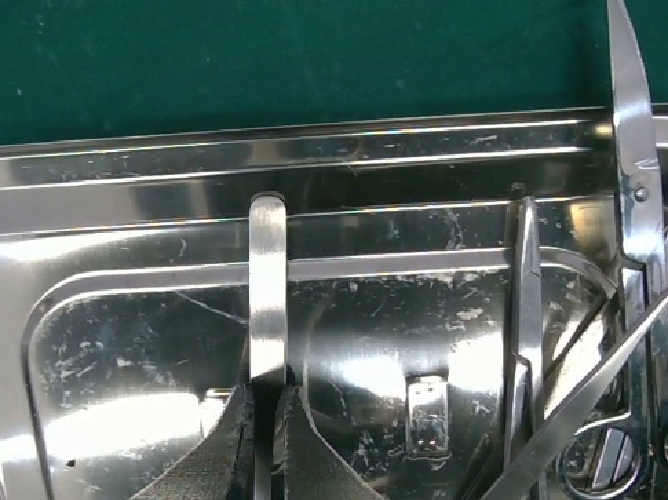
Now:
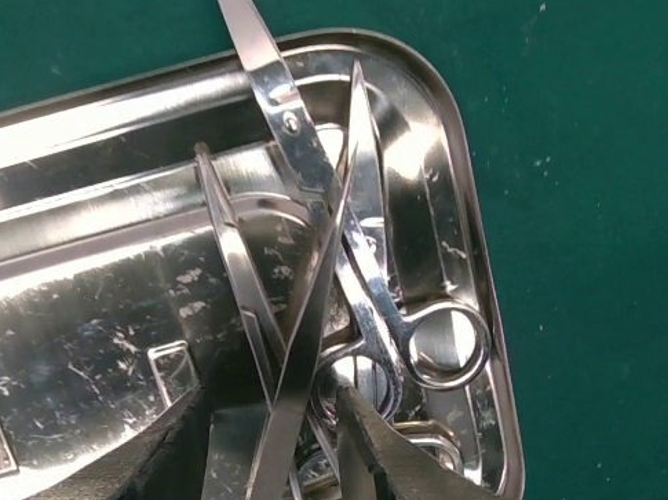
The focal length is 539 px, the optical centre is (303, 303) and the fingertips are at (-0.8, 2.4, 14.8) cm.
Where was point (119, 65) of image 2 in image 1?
[462, 92]
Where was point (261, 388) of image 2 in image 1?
[504, 436]
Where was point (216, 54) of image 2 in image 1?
[579, 106]
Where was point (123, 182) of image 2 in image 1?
[430, 207]
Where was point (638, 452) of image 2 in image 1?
out of view
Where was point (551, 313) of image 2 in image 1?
out of view
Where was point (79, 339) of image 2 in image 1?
[343, 352]
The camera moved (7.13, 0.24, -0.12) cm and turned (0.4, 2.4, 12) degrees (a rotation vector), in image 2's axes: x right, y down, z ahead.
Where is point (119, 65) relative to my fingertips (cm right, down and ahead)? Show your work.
In image 1: (462, 92)
Lens distortion: small
Corrected for the turn = (462, 92) rotated by (-0.4, -2.4, -12) degrees = (391, 73)
Parallax in x = 391 - 119 = 272 px
Pixels from centre = 391 - 303 = 88 px
Depth = (focal length * move right - pixels from centre * move ahead) / parallax = (539 * 7.13 - 88 * (-0.12)) / 272 = (3843.07 - (-10.56)) / 272 = 3853.63 / 272 = 14.2 cm
Right of the camera = (x - centre x) * depth / focal length = (119 - 303) * 14.2 / 539 = -4.8 cm
Down from the camera = (y - centre y) * depth / focal length = (65 - 303) * 14.2 / 539 = -6.3 cm
Offset = (right, down, depth) - fingertips = (-4.8, -6.3, 14.2) - (-0.8, 2.4, 14.8) = (-4.0, -8.7, -0.6) cm
Between the fingers? no
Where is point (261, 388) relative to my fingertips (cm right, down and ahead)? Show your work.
In image 1: (504, 436)
Lens distortion: small
Corrected for the turn = (504, 436) rotated by (-0.4, -2.4, -12) degrees = (502, 396)
Parallax in x = 502 - 261 = 241 px
Pixels from centre = 502 - 303 = 199 px
Depth = (focal length * move right - pixels from centre * move ahead) / parallax = (539 * 7.13 - 199 * (-0.12)) / 241 = (3843.07 - (-23.88)) / 241 = 3866.95 / 241 = 16.0 cm
Right of the camera = (x - centre x) * depth / focal length = (261 - 303) * 16.0 / 539 = -1.2 cm
Down from the camera = (y - centre y) * depth / focal length = (388 - 303) * 16.0 / 539 = 2.5 cm
Offset = (right, down, depth) - fingertips = (-1.2, 2.5, 16.0) - (-0.8, 2.4, 14.8) = (-0.4, 0.1, 1.2) cm
Between the fingers? maybe
